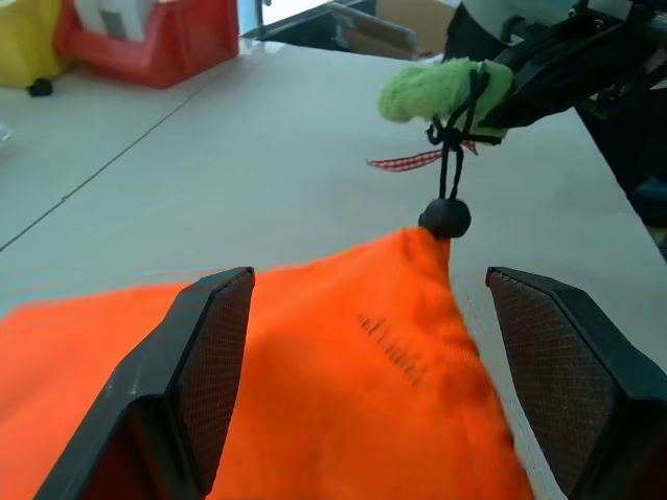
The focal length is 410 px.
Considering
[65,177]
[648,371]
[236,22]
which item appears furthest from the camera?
[236,22]

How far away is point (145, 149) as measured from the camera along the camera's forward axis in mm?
325

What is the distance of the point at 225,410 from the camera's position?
0.266ft

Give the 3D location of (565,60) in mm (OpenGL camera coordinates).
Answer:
(103, 85, -182)

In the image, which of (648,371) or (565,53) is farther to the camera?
(565,53)

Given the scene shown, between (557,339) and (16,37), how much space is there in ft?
1.561

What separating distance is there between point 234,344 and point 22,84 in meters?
0.444

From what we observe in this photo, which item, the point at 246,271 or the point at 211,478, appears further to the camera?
the point at 246,271

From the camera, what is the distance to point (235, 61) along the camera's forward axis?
0.498 metres

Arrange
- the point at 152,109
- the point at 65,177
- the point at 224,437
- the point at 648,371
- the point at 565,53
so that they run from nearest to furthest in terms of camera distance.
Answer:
the point at 648,371 → the point at 224,437 → the point at 565,53 → the point at 65,177 → the point at 152,109

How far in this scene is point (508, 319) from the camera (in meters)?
0.095

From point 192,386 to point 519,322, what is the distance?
6.7 centimetres

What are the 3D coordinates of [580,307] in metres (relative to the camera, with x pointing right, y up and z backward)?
(0.044, -0.010, -0.073)

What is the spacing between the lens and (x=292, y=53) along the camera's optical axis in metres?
0.535

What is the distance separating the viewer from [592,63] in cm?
18.4

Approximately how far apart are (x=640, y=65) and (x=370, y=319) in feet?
0.579

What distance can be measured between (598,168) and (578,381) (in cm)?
35.5

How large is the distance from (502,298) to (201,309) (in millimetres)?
68

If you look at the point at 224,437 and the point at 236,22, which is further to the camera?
the point at 236,22

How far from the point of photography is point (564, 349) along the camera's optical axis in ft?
0.234

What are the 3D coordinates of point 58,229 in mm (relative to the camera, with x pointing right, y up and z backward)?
(-166, 12, -246)

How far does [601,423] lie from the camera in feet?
0.203

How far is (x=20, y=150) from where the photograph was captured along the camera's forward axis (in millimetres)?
312
